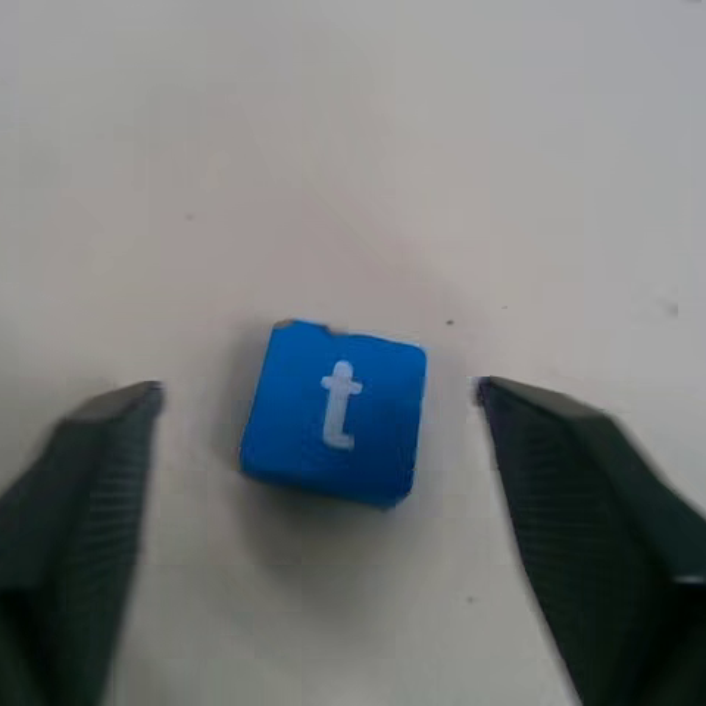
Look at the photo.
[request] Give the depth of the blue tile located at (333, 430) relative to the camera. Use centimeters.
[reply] 10.6cm, roughly.
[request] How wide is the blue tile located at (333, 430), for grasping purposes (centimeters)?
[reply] About 3.0cm.
